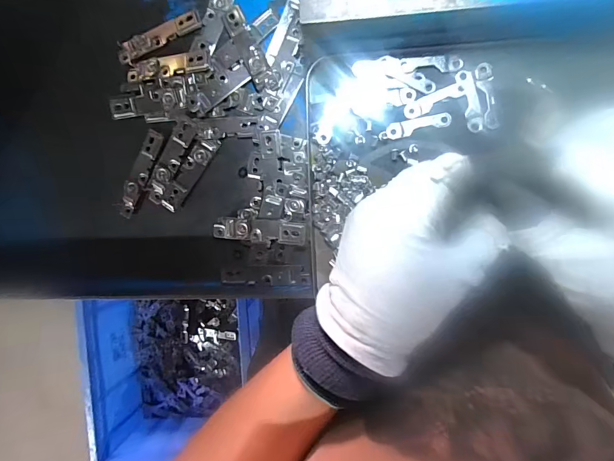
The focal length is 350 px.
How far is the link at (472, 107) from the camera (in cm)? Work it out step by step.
Edges: (461, 70), (477, 132)
Physical size ≈ 4.7 cm
Apparent size = √((477 − 461)² + (132 − 70)²) = 64 px
Depth = focal length × physical size / apparent size = 350 × 4.7 / 64 = 25.7 cm
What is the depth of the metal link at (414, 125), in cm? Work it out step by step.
Edges: (385, 133), (451, 118)
Physical size ≈ 5.0 cm
Apparent size = √((451 − 385)² + (133 − 118)²) = 68 px
Depth = focal length × physical size / apparent size = 350 × 5.0 / 68 = 25.7 cm
